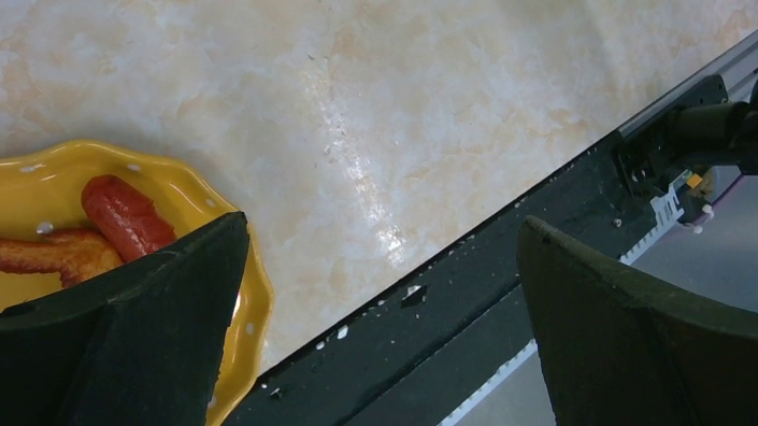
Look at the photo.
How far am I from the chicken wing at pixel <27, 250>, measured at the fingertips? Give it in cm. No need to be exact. 20 centimetres
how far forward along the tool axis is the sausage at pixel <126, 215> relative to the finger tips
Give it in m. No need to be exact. 0.06 metres
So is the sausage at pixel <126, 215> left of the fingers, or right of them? left
